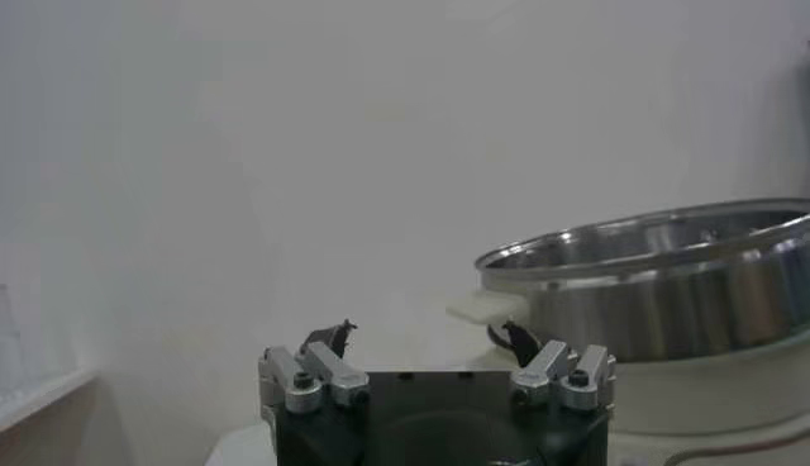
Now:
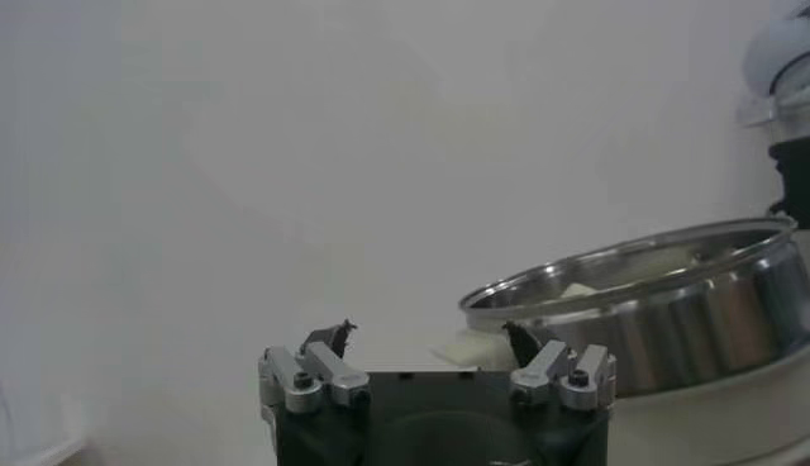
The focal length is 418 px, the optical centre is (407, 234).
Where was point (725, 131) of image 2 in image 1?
[749, 111]
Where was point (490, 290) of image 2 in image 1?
[505, 252]
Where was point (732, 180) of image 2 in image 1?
[748, 162]
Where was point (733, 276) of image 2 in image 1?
[756, 254]
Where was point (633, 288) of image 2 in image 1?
[652, 258]
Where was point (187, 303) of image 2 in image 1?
[194, 247]
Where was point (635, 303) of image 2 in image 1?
[655, 273]
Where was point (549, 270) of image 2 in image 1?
[566, 236]
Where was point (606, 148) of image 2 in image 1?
[625, 121]
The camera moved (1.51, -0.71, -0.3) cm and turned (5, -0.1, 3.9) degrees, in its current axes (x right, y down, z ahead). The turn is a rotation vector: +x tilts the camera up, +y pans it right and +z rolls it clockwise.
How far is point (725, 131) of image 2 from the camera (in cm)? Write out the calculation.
In image 1: (749, 111)
Lens distortion: small
With the camera's turn undone = (749, 111) rotated by (-5, 0.1, -3.9) degrees = (734, 127)
Disparity in x = 734 - 725 = 9 px, too small to triangulate
Depth ~ 92.2 cm
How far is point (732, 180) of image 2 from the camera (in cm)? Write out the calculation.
In image 1: (748, 162)
Lens distortion: small
With the camera's turn undone = (748, 162) rotated by (-5, 0.1, -3.9) degrees = (740, 176)
Disparity in x = 740 - 732 = 8 px, too small to triangulate
Depth ~ 91.1 cm
